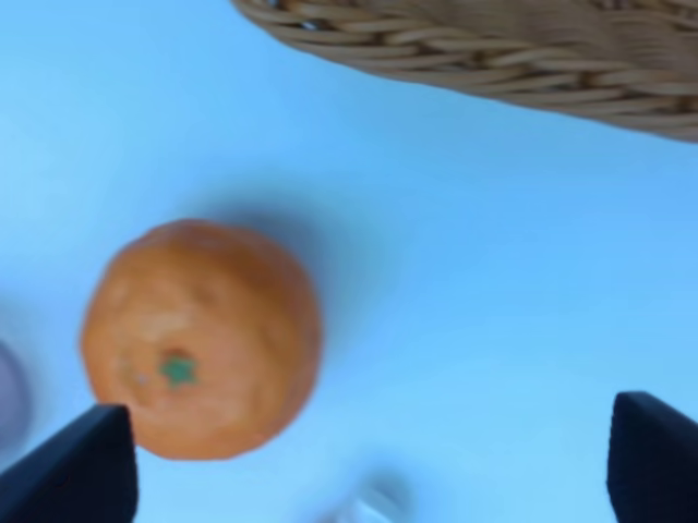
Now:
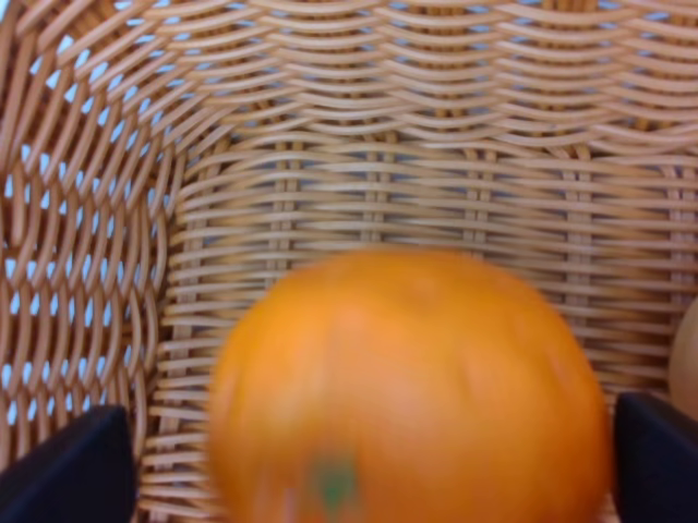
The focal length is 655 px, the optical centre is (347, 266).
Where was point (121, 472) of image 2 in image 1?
on the gripper
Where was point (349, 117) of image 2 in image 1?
out of view
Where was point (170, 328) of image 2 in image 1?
out of view
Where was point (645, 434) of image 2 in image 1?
on the gripper
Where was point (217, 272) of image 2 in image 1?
out of view
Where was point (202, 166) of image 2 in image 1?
out of view
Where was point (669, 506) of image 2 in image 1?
on the gripper
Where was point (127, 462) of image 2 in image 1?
on the gripper
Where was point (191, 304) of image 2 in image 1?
out of view
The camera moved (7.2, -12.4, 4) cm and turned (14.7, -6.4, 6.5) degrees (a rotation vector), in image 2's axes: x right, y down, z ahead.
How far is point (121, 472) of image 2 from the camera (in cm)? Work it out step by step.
Match in image 1: it moves with the camera, so can't triangulate
Estimated depth ≈ 11.5 cm
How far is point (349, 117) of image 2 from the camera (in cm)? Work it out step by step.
Match in image 1: out of view, so can't triangulate
Estimated depth ≈ 17.0 cm
